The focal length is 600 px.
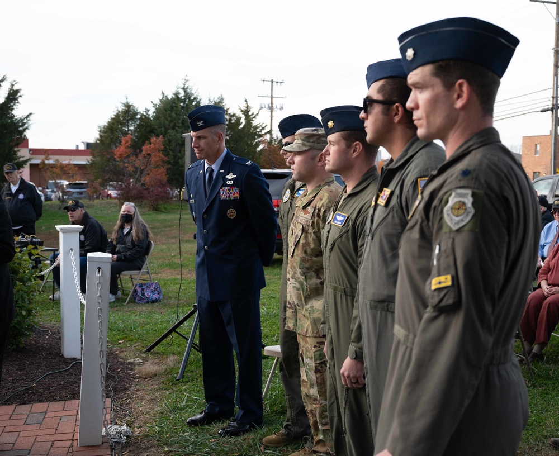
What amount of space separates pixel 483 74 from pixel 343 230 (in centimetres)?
136

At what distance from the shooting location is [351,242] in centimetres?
290

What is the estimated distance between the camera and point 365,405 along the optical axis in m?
2.60

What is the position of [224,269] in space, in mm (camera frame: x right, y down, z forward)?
(-400, 306, 4387)

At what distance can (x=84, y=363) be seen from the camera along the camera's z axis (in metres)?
4.15

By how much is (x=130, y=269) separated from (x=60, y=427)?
5.60 meters

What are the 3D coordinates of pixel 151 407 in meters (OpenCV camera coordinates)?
(-1.07, 1.49, 4.98)

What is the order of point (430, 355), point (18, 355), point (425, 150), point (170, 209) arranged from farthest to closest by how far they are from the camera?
point (170, 209) > point (18, 355) > point (425, 150) > point (430, 355)

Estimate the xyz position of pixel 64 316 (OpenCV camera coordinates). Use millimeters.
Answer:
(-2252, 922, 6262)

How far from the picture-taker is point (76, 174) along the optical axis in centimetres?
4203

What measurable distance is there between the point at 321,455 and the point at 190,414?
1.46 metres

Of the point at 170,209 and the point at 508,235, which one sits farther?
the point at 170,209

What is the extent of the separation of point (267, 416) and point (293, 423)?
1.70ft

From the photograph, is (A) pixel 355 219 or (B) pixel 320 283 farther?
(B) pixel 320 283

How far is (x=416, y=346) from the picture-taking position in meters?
1.56

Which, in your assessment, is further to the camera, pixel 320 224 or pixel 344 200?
pixel 320 224

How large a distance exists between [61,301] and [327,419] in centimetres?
364

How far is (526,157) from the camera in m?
59.3

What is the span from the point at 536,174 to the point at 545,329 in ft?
184

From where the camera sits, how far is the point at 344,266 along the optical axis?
2910 millimetres

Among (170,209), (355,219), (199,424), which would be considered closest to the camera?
(355,219)

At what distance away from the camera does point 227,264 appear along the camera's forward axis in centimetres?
439

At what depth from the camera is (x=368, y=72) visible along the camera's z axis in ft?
8.55
